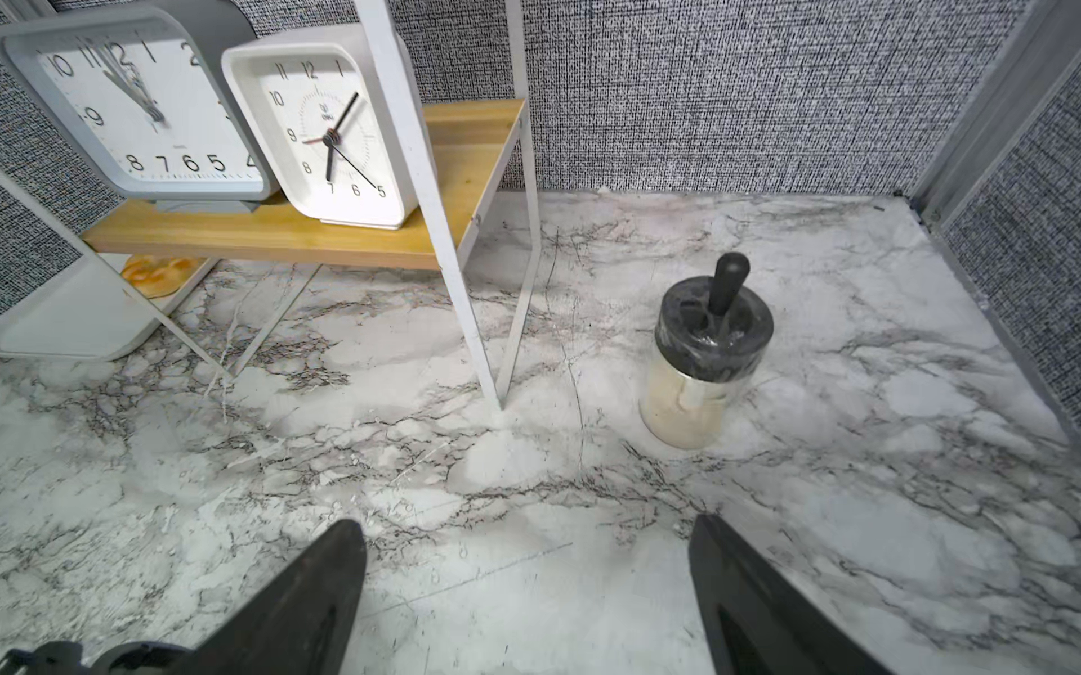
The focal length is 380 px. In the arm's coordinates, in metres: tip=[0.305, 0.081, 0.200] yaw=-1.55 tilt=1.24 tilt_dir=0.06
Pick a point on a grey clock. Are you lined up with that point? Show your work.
Grey clock: at (118, 68)
Spot straight below the gripper: (560, 648)
Gap right in the image ≈ -0.236 m
Gap up in the image ≈ 0.220 m
Image right, in the arm's axes = (cos(yaw), sin(yaw)) = (cos(-1.55), sin(-1.55)) = (0.021, -1.000)
Image up, in the arm's axes = (-sin(yaw), cos(yaw)) = (1.000, 0.021)
Move = gap right × image right + gap up × image up = -0.236 × (0.021, -1.000) + 0.220 × (1.000, 0.021) = (0.215, 0.241) m
Goal = tip + move = (0.305, 0.081) + (0.215, 0.241) = (0.520, 0.322) m
Distance to move = √(0.215² + 0.241²) = 0.323 m
Lined up (within 0.02 m)? 0.323 ≥ 0.02, so no
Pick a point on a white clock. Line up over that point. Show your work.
White clock: at (302, 78)
Spot straight below the gripper: (560, 648)
Gap right in the image ≈ -0.113 m
Gap up in the image ≈ 0.188 m
Image right, in the arm's axes = (cos(yaw), sin(yaw)) = (cos(-1.55), sin(-1.55)) = (0.021, -1.000)
Image up, in the arm's axes = (-sin(yaw), cos(yaw)) = (1.000, 0.021)
Move = gap right × image right + gap up × image up = -0.113 × (0.021, -1.000) + 0.188 × (1.000, 0.021) = (0.186, 0.117) m
Goal = tip + move = (0.305, 0.081) + (0.186, 0.117) = (0.491, 0.198) m
Distance to move = √(0.186² + 0.117²) = 0.220 m
Lined up before moving (within 0.02 m)? 0.220 ≥ 0.02, so no
